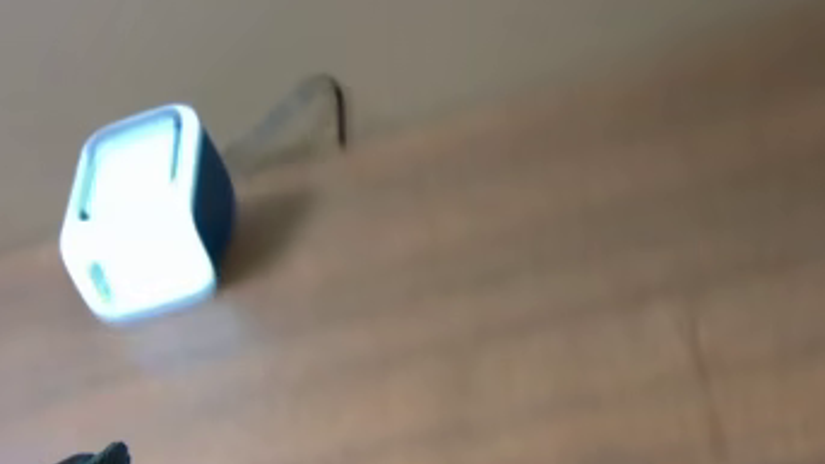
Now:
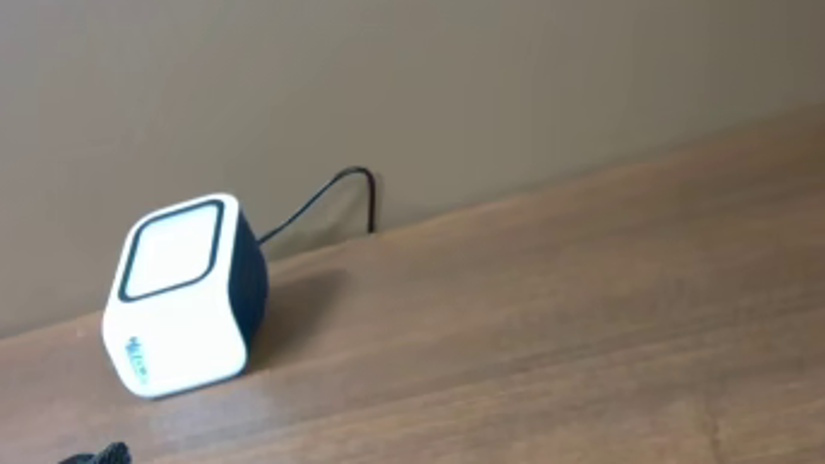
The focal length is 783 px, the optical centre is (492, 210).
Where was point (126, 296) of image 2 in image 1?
[85, 217]
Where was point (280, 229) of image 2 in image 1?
[244, 142]
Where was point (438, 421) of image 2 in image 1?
[411, 335]
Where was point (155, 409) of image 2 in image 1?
[123, 332]
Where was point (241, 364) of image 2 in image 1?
[210, 285]
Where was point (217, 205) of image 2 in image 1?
[174, 117]
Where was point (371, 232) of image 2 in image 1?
[342, 143]
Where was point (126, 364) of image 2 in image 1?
[90, 287]
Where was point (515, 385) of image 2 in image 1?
[490, 296]
